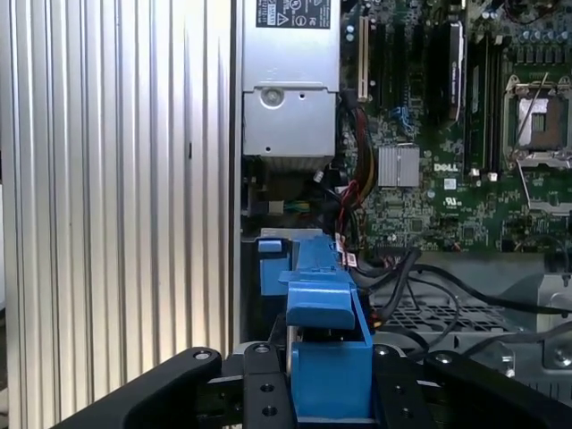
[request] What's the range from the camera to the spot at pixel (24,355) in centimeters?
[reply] 41.5
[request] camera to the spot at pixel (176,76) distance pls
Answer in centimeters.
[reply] 40.4
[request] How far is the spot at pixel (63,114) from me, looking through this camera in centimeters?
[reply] 40.1
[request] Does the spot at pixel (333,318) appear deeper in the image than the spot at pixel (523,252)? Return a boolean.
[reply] False
